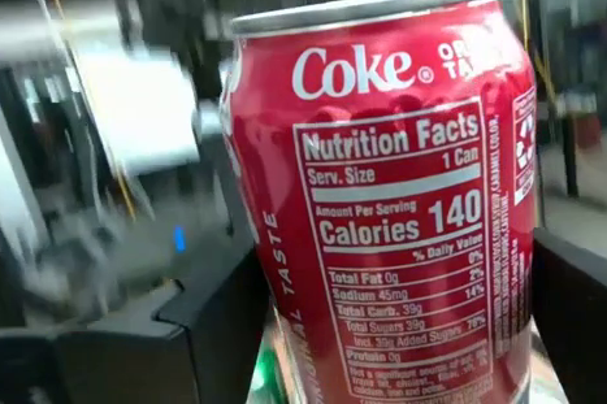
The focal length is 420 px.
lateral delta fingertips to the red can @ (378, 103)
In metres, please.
Left by 0.009 metres.
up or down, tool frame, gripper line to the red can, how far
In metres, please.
Up by 0.043 metres.
